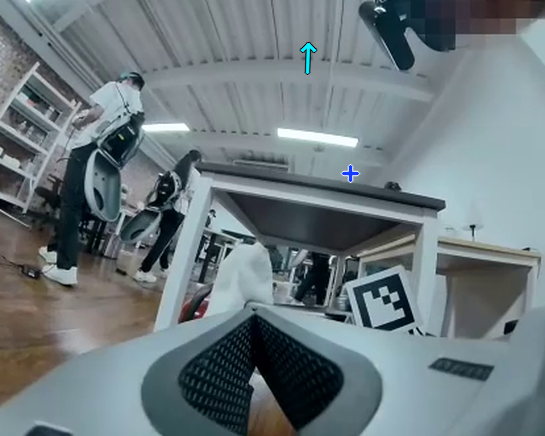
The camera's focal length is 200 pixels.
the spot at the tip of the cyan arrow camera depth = 1.95 m
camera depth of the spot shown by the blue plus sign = 4.65 m
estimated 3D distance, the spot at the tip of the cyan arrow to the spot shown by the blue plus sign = 3.23 m
